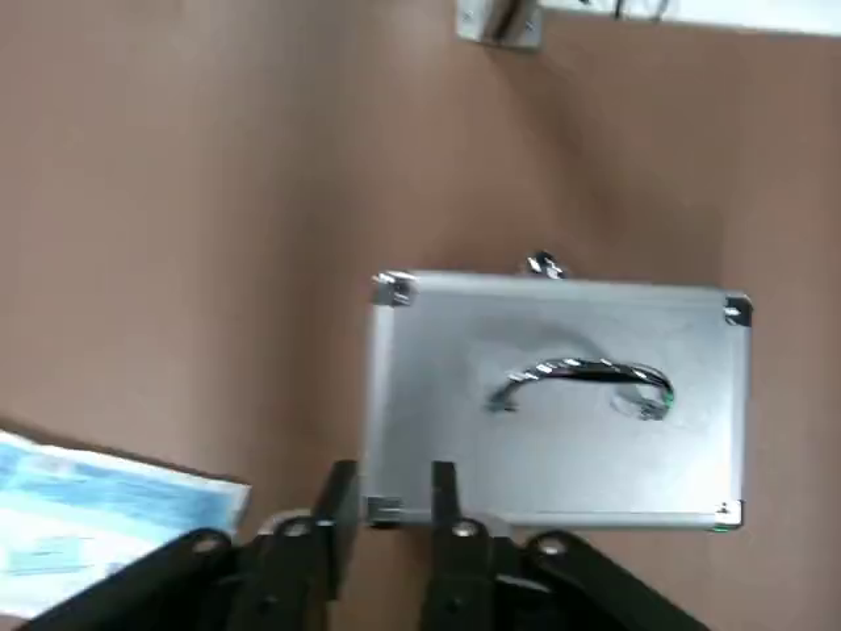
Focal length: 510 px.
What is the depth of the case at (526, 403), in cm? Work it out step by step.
Actual size ≈ 23.6 cm
Opposite edges: (370, 396), (744, 413)
Size in the image = √((744 - 370)² + (413 - 396)²) = 374 px
Distance from the camera = focal length × actual size / size in the image = 510 × 23.6 / 374 = 32.2 cm
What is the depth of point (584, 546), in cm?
10.1
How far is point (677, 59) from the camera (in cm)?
49.1
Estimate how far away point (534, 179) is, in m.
0.47
